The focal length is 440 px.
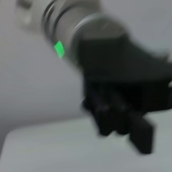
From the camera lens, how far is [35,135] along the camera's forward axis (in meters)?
0.77

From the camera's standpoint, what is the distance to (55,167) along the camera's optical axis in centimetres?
64.1

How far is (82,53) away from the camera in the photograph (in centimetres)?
38.0

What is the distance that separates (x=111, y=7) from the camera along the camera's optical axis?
30.07 inches

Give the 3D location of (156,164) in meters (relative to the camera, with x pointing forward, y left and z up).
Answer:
(0.607, -0.098, -0.110)

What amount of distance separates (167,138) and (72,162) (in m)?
0.15

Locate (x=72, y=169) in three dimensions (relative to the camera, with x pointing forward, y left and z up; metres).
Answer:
(0.632, 0.020, -0.119)

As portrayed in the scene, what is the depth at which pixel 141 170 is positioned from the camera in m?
0.60

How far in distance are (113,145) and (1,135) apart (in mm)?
243

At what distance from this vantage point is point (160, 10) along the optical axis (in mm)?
766

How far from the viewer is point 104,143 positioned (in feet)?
2.29

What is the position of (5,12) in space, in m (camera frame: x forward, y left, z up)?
(0.766, 0.130, 0.119)

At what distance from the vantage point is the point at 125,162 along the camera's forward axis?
0.63m

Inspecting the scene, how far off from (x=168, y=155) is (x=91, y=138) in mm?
144

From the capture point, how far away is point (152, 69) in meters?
0.36

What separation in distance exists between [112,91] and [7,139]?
1.452 feet

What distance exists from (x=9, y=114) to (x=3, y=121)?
0.02m

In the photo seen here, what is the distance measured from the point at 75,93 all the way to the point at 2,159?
19.0 centimetres
